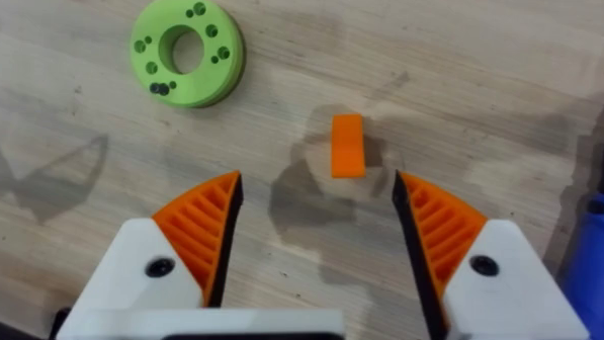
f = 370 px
| depth of point column 517, row 15 (cm) | 27 |
| distance from camera to point column 83, row 91 (cm) | 33 |
| distance from camera to point column 385, row 113 (cm) | 30 |
| point column 326, row 7 range from camera (cm) | 30 |
| point column 374, row 324 depth (from camera) (cm) | 32 |
| true distance point column 517, row 15 to point column 326, row 7 (cm) | 15 |
| Euclidean distance point column 127, row 5 to point column 384, row 301 (cm) | 33 |
| direct distance point column 385, row 113–point column 374, row 324 (cm) | 18 |
